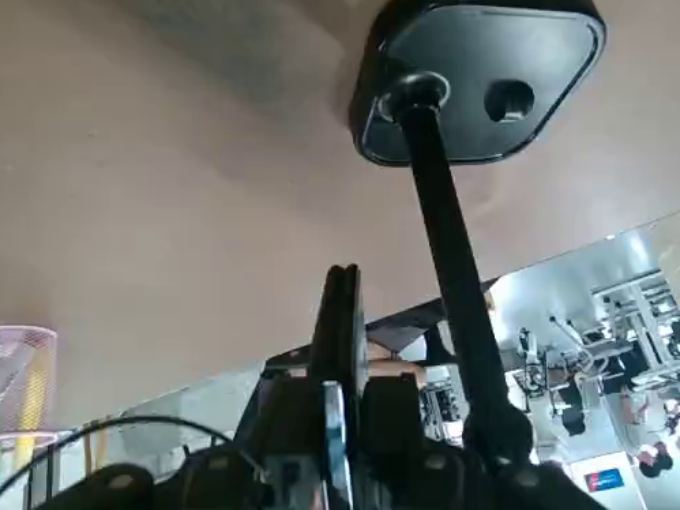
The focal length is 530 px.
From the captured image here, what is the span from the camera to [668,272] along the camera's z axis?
1957mm

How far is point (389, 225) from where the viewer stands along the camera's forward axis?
1.484 ft

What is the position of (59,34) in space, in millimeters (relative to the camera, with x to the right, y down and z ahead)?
(-115, -91, 220)

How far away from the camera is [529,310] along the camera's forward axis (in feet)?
14.780

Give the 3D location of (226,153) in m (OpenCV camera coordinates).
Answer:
(-0.067, -0.060, 0.316)

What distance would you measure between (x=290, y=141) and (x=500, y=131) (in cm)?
12.7

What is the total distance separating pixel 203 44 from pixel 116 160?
10.0 cm

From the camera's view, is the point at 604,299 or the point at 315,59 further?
the point at 604,299

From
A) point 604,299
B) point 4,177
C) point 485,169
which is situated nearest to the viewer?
point 4,177

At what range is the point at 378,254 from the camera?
507mm

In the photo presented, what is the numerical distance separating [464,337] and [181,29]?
7.02 inches

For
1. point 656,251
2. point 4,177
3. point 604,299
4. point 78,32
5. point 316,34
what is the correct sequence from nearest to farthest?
point 78,32 < point 316,34 < point 4,177 < point 656,251 < point 604,299

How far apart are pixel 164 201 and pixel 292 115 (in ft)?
0.370

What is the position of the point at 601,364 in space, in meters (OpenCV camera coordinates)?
(2.469, 1.039, 4.834)

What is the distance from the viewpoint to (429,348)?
161.9 centimetres

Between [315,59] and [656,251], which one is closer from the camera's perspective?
[315,59]

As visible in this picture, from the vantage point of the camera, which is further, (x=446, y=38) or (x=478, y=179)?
(x=478, y=179)

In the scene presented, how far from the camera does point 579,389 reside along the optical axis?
17.316 feet

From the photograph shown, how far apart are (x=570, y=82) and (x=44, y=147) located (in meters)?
0.283

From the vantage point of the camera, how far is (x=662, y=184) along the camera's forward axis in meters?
0.485

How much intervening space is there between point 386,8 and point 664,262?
214.5 cm

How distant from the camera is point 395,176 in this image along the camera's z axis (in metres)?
0.378

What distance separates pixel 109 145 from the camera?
0.952ft
